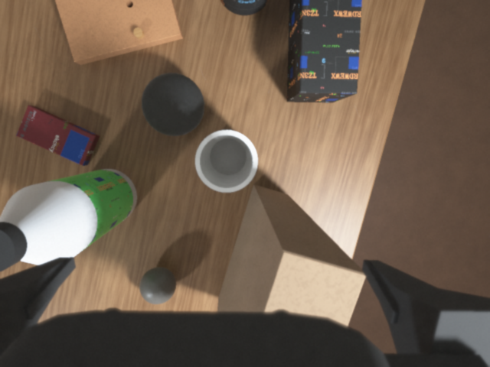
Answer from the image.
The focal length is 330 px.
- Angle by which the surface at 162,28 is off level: 0 deg
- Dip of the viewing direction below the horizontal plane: 82 deg
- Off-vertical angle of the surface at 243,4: 2 deg
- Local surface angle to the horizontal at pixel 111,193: 90 deg
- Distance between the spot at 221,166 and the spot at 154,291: 16cm
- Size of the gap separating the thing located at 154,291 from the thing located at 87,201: 7cm
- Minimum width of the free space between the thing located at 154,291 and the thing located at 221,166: 13cm
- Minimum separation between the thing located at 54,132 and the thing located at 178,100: 7cm
